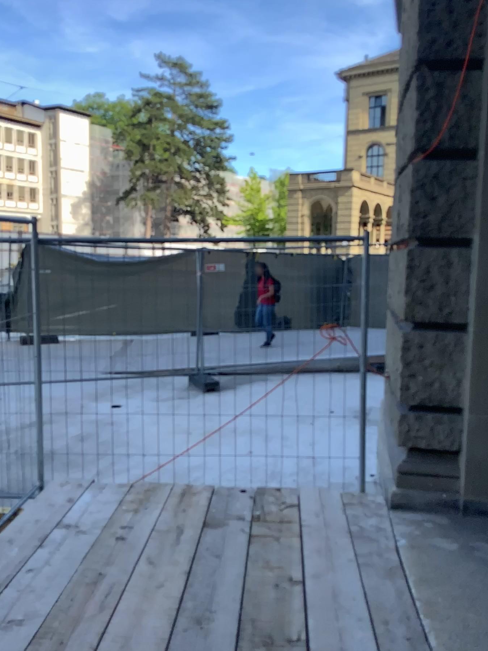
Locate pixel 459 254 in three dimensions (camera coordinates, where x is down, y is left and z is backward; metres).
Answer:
(-0.42, -1.27, -3.38)

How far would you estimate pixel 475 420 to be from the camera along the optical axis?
132 inches

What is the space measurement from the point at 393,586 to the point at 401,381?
4.02ft

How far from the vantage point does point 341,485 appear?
4.58 metres

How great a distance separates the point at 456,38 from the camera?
3254 millimetres

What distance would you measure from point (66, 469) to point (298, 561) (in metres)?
1.94

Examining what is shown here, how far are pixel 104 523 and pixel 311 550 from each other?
119 centimetres

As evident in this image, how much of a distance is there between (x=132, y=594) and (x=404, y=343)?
206 centimetres

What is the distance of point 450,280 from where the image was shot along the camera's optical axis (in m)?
3.41

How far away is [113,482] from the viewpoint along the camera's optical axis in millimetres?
3920

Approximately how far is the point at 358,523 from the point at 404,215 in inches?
72.7

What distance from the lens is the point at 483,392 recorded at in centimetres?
330

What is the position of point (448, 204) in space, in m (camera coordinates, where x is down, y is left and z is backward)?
(-0.71, -1.20, -3.36)

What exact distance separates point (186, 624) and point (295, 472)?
255 centimetres

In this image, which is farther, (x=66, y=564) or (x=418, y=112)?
(x=418, y=112)

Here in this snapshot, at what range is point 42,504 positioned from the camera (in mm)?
3580

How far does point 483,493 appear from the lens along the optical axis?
3.45 meters

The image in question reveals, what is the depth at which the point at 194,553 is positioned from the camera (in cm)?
304

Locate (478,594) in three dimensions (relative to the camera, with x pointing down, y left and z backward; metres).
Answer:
(1.24, -1.08, -2.69)
